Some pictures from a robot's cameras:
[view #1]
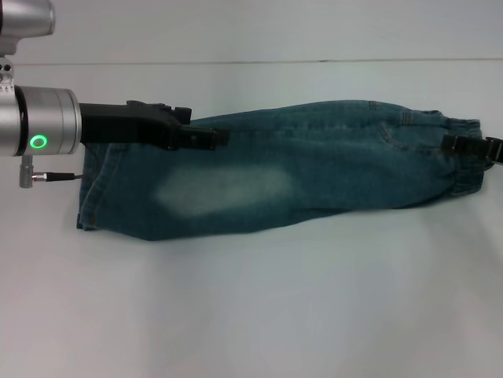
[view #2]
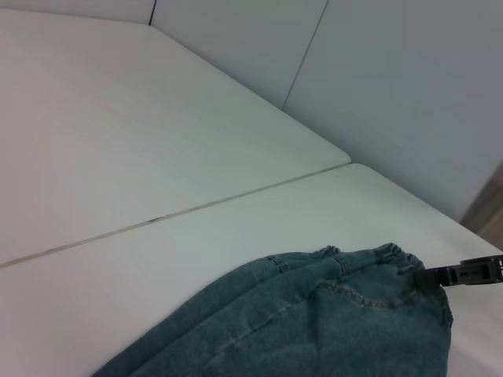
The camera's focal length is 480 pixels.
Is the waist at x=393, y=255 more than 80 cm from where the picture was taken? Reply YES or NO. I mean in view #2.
NO

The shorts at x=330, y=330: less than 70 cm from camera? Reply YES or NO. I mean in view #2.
YES

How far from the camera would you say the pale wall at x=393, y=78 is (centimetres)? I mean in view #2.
80.5 cm

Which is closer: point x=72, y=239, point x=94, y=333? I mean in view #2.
point x=94, y=333

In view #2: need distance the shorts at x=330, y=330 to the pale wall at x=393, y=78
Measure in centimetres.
51.8 cm

